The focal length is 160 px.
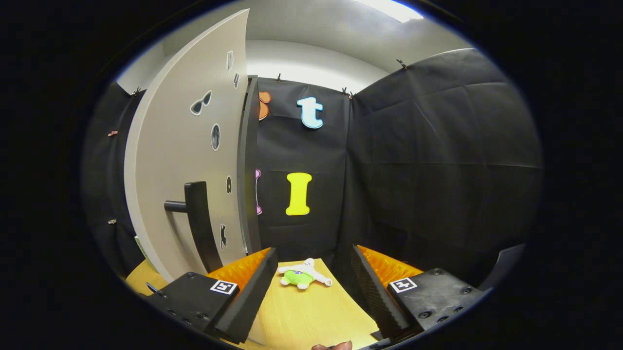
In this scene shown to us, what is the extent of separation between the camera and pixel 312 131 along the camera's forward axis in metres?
1.004

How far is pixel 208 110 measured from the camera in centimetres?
15.9

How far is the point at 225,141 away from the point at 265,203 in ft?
2.332

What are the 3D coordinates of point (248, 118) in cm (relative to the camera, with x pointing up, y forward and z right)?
(19.3, 38.4, -17.9)

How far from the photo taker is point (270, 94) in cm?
87.4

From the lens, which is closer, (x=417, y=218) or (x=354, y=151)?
(x=417, y=218)

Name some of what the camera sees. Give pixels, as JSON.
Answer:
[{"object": "counter", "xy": [311, 316]}]

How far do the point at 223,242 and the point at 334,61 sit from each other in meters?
1.696

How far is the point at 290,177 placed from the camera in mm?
967

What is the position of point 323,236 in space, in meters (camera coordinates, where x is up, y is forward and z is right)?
(-0.494, 1.092, 0.087)

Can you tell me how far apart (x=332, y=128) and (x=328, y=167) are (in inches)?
12.75

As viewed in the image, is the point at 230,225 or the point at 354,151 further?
the point at 354,151

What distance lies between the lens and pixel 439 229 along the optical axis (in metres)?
0.456

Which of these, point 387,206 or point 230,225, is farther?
point 387,206

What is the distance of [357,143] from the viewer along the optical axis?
1.003 metres

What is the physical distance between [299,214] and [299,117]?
72.9 cm

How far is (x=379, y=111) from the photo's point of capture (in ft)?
2.631

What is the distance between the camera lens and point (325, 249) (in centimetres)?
110.9
